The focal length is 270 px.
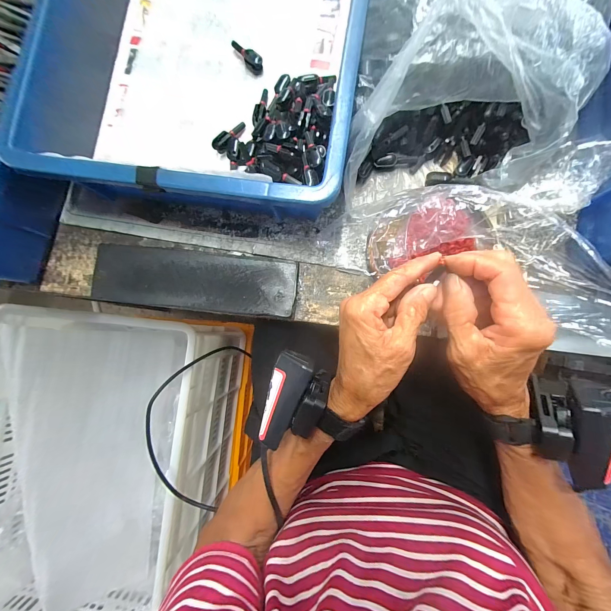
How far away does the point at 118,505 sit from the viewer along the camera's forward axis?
0.46 metres

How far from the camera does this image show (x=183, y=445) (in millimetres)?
396

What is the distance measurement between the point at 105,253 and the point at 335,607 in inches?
14.38

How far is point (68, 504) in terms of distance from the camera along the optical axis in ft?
1.38

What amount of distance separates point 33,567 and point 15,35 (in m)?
0.69

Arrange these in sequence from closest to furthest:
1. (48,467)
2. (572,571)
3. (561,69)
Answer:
(561,69) → (572,571) → (48,467)

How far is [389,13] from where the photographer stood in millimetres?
219

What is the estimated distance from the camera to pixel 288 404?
199 mm

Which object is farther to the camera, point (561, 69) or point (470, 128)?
point (470, 128)

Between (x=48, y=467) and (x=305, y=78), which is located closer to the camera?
(x=305, y=78)

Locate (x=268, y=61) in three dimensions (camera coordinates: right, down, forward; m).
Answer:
(-0.041, -0.269, 0.294)

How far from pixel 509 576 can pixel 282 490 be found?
18.1 cm

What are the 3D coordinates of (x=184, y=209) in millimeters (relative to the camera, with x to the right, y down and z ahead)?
(-132, -105, 290)

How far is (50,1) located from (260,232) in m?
0.28

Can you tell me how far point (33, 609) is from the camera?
40.1 centimetres

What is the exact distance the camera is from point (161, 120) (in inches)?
11.53

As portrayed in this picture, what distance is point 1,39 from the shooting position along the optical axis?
24.4cm

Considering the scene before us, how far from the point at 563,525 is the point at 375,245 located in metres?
0.27

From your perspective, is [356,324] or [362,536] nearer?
[356,324]

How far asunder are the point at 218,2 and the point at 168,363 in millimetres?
522

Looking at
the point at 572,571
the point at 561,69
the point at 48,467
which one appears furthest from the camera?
the point at 48,467

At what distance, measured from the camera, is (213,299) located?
0.27m

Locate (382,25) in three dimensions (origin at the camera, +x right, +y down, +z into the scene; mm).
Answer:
(64, -235, 223)
